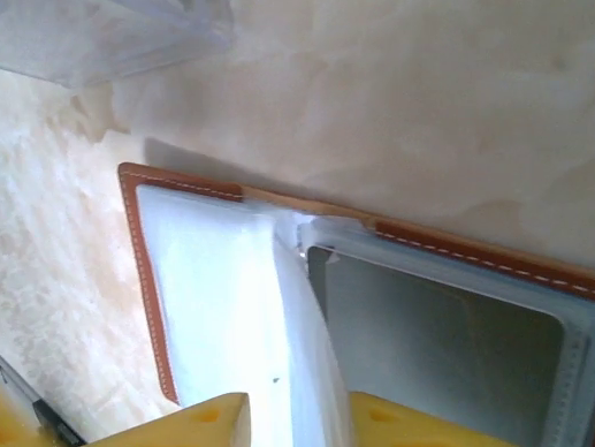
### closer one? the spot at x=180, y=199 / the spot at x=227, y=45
spot at x=227, y=45

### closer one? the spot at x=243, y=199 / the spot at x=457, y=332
spot at x=457, y=332

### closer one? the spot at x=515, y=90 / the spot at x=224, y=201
spot at x=515, y=90

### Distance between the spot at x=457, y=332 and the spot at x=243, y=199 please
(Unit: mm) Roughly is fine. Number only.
67

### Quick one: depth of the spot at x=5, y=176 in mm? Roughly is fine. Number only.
299

